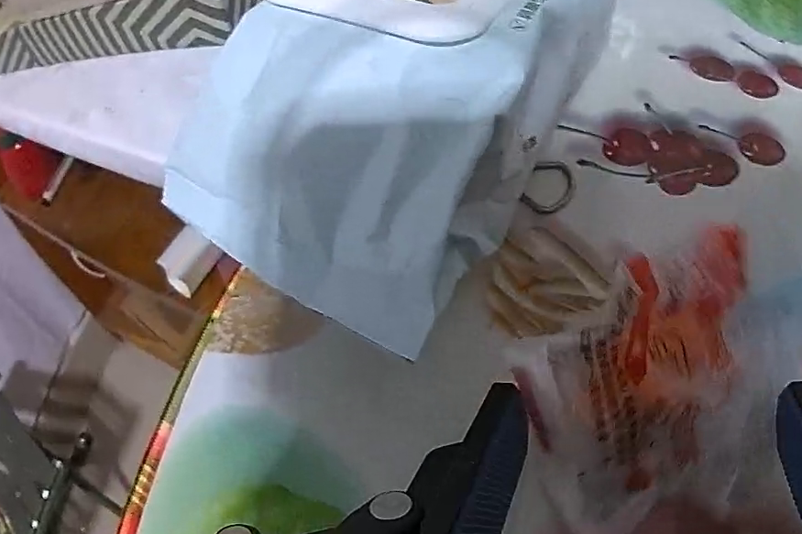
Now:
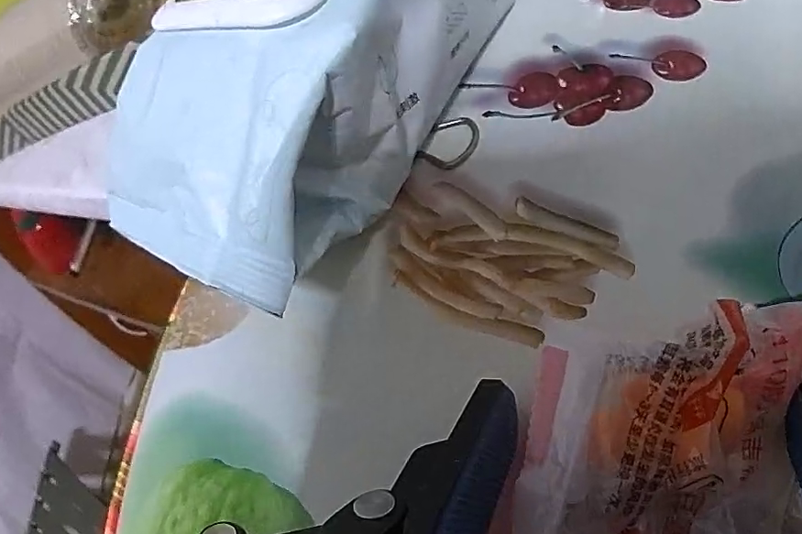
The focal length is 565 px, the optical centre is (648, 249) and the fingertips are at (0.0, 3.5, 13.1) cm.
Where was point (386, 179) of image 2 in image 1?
[498, 220]
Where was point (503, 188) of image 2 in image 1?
[602, 245]
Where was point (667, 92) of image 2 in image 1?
[751, 175]
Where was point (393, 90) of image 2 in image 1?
[520, 130]
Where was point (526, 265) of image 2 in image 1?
[622, 325]
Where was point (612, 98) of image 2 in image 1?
[703, 171]
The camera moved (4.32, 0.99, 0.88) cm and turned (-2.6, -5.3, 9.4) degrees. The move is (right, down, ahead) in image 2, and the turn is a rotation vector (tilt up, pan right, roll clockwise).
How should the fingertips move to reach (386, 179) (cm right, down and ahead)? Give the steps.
Match in image 1: (498, 220)
Lens distortion: too large to triangulate
Estimated depth ~ 13.8 cm
Right of the camera ~ -7.0 cm
Down from the camera ~ -1.9 cm
Offset = (right, down, depth) - fingertips = (-7.0, -1.9, 13.8) - (0.0, 3.5, 13.1) = (-7.0, -5.4, 0.7) cm
Between the fingers? no
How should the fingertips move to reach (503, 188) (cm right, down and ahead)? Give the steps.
Match in image 1: (602, 245)
Lens distortion: small
Without the rotation = (602, 245) rotated by (2.6, 5.3, -9.4) degrees = (652, 223)
Disparity in x = 652 - 503 = 149 px
Pixels from centre = 652 - 648 = 4 px
Depth = (focal length * move right - pixels from centre * move ahead) / disparity = (565 * 4.32 - 4 * 0.88) / 149 = (2440.8 - 3.52) / 149 = 2437.28 / 149 = 16.4 cm
Right of the camera = (x - centre x) * depth / focal length = (503 - 648) * 16.4 / 565 = -4.2 cm
Down from the camera = (y - centre y) * depth / focal length = (188 - 249) * 16.4 / 565 = -1.8 cm
Offset = (right, down, depth) - fingertips = (-4.2, -1.8, 16.4) - (0.0, 3.5, 13.1) = (-4.2, -5.3, 3.3) cm
Between the fingers? no
